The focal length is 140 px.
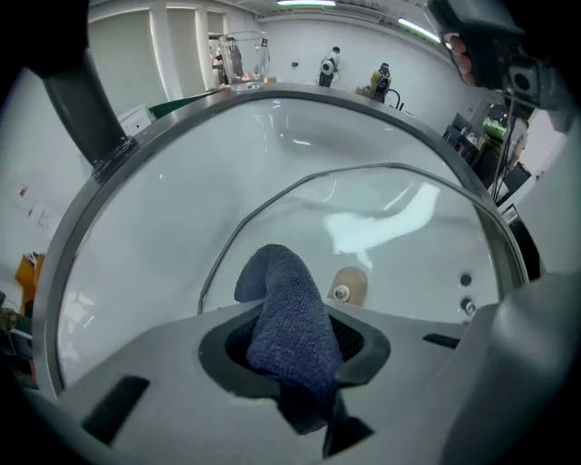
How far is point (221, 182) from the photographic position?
0.15m

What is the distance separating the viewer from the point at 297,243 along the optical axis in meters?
0.20

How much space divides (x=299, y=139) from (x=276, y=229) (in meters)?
0.15

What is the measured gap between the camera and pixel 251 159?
17.7cm

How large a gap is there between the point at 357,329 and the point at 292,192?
201 millimetres

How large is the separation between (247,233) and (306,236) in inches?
3.50

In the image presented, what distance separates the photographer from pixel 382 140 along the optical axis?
0.16 m

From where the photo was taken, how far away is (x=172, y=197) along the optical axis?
106 millimetres

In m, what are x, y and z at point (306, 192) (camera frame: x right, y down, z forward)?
(0.028, -0.065, 0.218)

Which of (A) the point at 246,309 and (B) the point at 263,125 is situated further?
(B) the point at 263,125

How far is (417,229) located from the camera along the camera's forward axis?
0.15 m

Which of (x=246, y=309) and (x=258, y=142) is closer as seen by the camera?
(x=246, y=309)

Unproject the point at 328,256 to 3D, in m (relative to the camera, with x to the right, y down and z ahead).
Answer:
(0.054, 0.035, 0.184)

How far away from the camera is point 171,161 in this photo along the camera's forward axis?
9.5 cm

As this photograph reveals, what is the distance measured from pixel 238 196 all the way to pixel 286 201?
0.08 m

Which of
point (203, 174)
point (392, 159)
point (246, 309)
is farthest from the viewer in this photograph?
point (392, 159)

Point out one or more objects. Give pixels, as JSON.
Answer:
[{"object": "dark blue cloth", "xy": [286, 310]}, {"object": "glass", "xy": [245, 64]}, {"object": "tan knob", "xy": [347, 286]}]

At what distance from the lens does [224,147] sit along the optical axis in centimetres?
14.3
